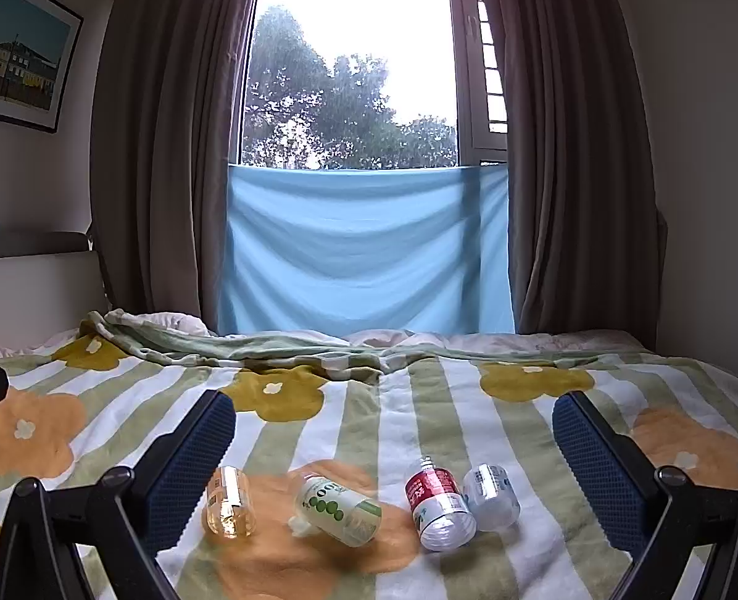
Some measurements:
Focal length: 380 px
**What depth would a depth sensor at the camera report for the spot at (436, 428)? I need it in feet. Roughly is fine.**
The spot at (436, 428) sits about 2 ft away.

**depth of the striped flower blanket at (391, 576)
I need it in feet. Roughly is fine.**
About 1 ft from the camera.

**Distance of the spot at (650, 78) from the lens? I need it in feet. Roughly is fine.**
The depth is 4 ft.

